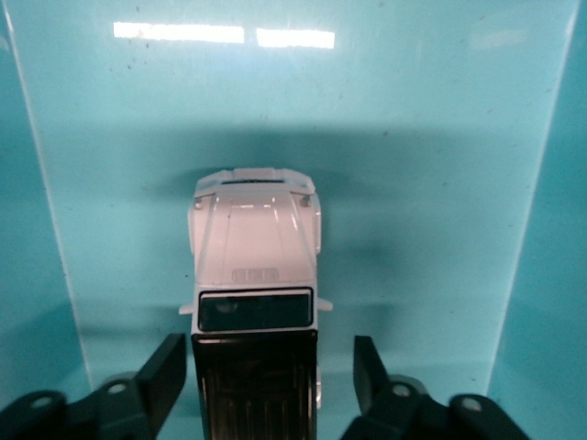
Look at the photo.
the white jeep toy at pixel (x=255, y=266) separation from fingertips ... 2.4in
